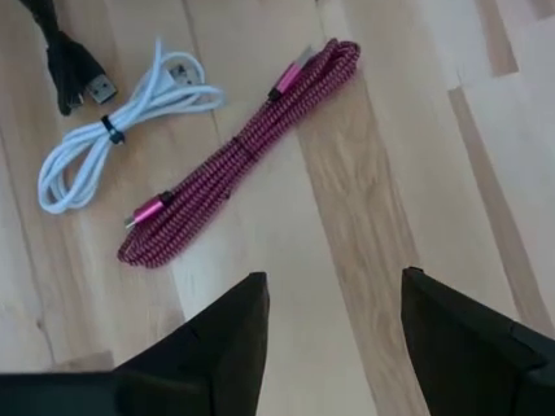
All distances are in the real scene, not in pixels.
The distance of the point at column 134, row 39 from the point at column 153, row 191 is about 9.3 cm.
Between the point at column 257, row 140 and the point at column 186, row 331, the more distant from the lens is the point at column 257, row 140.
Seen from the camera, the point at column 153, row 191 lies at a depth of 24.6 cm.
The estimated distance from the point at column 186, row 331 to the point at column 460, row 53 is 24.1 cm.
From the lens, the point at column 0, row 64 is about 25.9 cm away.
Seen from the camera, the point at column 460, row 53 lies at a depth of 24.5 cm.
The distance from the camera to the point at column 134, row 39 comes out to 25.6 cm.
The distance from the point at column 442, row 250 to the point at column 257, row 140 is 12.2 cm.
